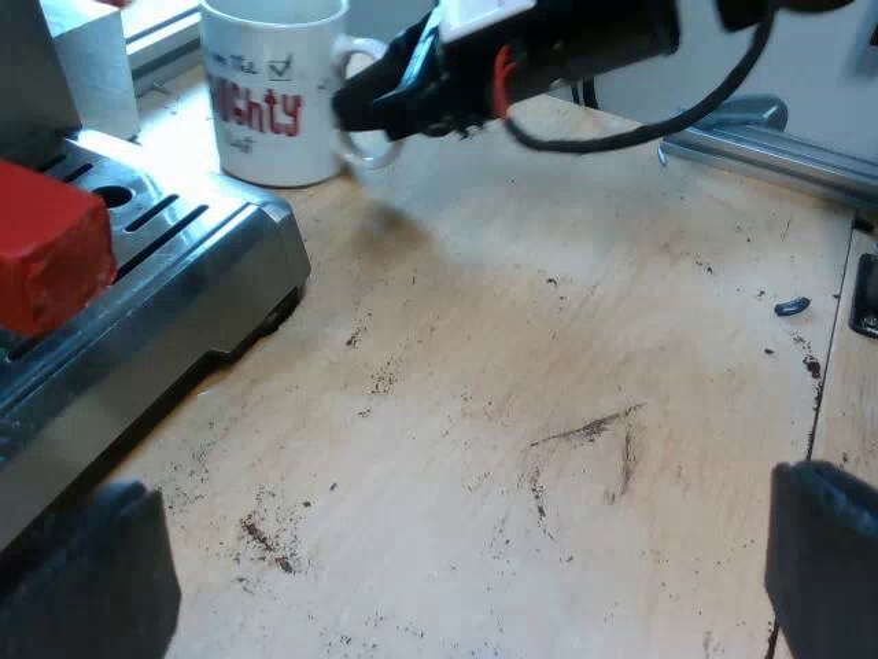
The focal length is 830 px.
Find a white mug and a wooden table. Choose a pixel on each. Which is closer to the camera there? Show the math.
White mug: pixel (275, 89), depth ≈ 44.8 cm
Wooden table: pixel (550, 413), depth ≈ 37.8 cm
Compare the depths: 37.8 < 44.8
Answer: wooden table
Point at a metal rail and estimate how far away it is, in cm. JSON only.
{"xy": [768, 151], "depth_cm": 56.5}
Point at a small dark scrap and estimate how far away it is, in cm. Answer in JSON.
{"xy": [790, 306], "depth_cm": 45.8}
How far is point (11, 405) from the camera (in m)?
0.27
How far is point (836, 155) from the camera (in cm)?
57.1
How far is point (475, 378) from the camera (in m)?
0.39
